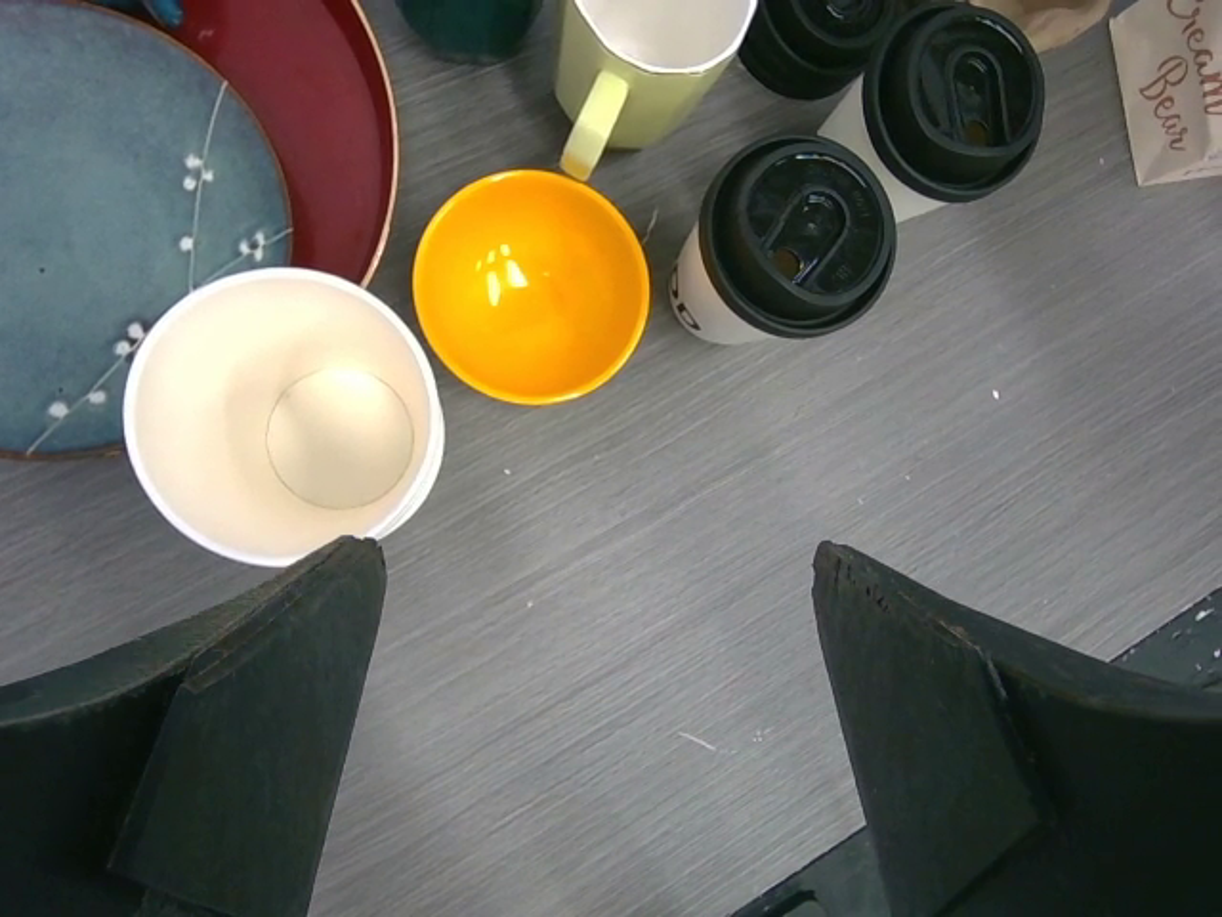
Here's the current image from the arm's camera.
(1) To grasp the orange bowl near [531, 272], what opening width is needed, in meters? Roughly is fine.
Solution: 0.11 m
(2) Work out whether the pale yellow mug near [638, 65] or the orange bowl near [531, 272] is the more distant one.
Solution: The orange bowl
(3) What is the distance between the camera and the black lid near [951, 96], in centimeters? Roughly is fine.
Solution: 33 cm
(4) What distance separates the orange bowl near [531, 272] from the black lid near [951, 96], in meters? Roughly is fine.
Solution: 0.21 m
